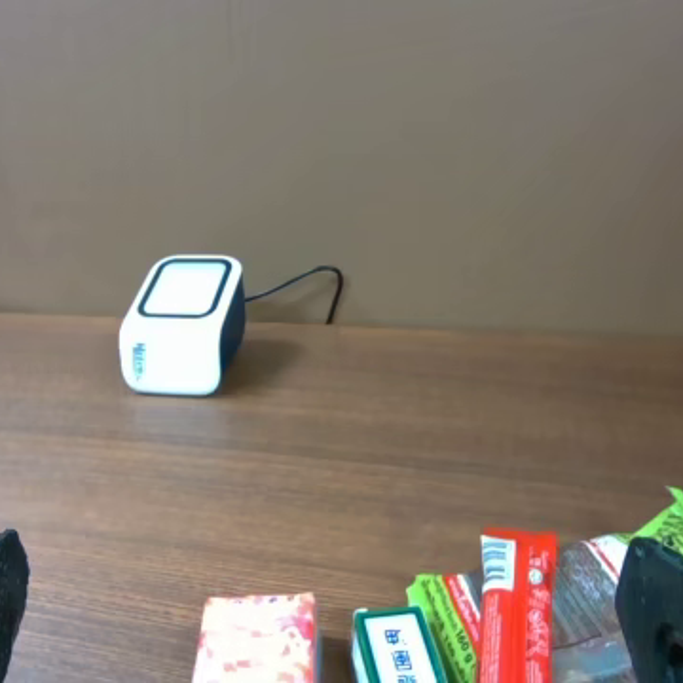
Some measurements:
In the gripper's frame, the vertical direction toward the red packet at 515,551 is down.
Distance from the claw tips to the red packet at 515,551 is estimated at 20.7 cm.
